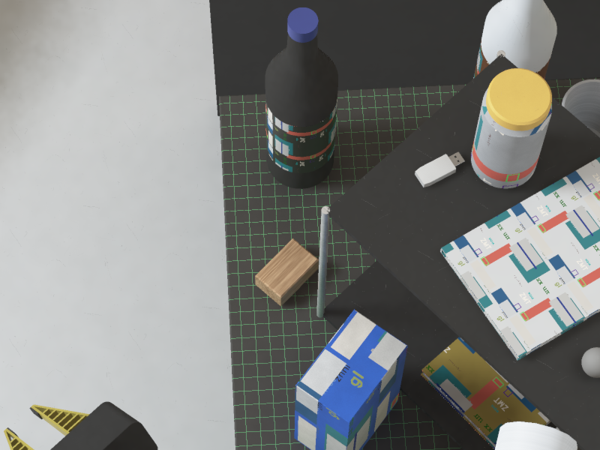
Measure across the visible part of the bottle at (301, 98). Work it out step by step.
True size ~ 7.4 cm
Edges: (265, 98), (337, 98)
Apparent size = 337 - 265 = 72 px
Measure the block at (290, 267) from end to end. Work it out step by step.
True size ~ 6.4 cm
Edges: (266, 292), (307, 251)
Apparent size = sqrt((307 - 266)**2 + (292 - 251)**2) = 58 px
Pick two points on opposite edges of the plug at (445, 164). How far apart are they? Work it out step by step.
True size ~ 4.9 cm
Edges: (418, 179), (461, 157)
Apparent size = sqrt((461 - 418)**2 + (179 - 157)**2) = 48 px
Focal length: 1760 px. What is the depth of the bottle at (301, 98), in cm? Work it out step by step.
Depth = focal length * true size / apparent size = 1760 * 7.4 / 72 = 180.9 cm
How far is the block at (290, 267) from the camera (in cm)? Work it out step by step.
Depth = focal length * true size / apparent size = 1760 * 6.4 / 58 = 194.2 cm
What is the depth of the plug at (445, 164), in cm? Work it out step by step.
Depth = focal length * true size / apparent size = 1760 * 4.9 / 48 = 179.7 cm
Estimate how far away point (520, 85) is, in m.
1.574
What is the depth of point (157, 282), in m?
2.605
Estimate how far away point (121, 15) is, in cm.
279.4
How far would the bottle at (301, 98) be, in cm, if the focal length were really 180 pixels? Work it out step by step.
Depth = focal length * true size / apparent size = 180 * 7.4 / 72 = 18.5 cm
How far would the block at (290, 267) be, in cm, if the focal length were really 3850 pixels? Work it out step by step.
Depth = focal length * true size / apparent size = 3850 * 6.4 / 58 = 424.8 cm
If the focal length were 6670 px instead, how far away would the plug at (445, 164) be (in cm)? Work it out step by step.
Depth = focal length * true size / apparent size = 6670 * 4.9 / 48 = 680.9 cm
